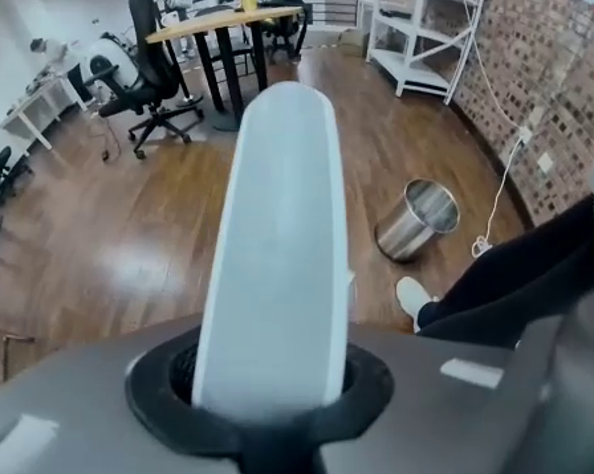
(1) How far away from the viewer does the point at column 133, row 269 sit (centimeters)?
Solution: It's about 78cm away.
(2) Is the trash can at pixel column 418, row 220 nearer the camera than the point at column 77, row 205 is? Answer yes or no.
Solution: yes
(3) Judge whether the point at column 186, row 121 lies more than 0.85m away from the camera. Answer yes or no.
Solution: yes
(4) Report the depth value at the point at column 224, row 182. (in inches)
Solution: Estimated at 41in.
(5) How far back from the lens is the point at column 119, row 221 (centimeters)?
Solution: About 88cm from the camera.
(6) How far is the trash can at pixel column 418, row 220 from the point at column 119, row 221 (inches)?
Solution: About 57in, straight-line.
